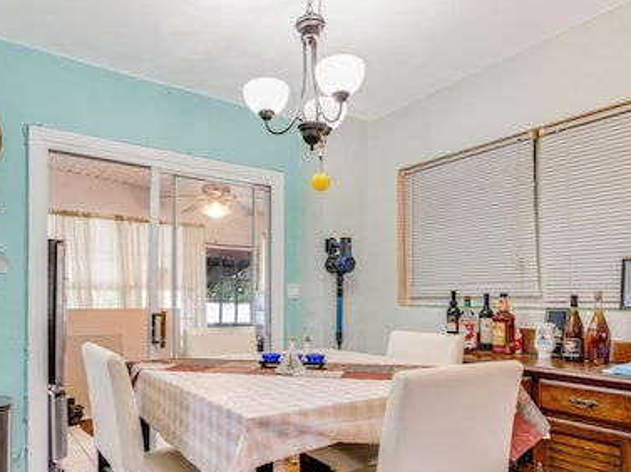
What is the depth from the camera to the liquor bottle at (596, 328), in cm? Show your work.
Opposite edges: (598, 290), (598, 365)
Physical size across the line of sight ≈ 34.8 cm
Size in the image = 365 - 290 = 75 px
Focal length ≈ 490 px
Depth = focal length · physical size / size in the image = 490 · 34.8 / 75 = 227.4 cm
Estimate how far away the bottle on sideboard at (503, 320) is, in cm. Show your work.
Opposite edges: (503, 293), (503, 354)
Physical size across the line of sight ≈ 33.5 cm
Size in the image = 354 - 293 = 61 px
Depth = focal length · physical size / size in the image = 490 · 33.5 / 61 = 269.1 cm
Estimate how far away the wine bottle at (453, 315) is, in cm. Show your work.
Opposite edges: (453, 290), (453, 334)
Physical size across the line of sight ≈ 27.6 cm
Size in the image = 334 - 290 = 44 px
Depth = focal length · physical size / size in the image = 490 · 27.6 / 44 = 307.4 cm
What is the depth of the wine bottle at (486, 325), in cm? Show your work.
Opposite edges: (486, 292), (484, 350)
Physical size across the line of sight ≈ 33.4 cm
Size in the image = √((486 - 484)² + (350 - 292)²) = 58 px
Depth = focal length · physical size / size in the image = 490 · 33.4 / 58 = 282.2 cm
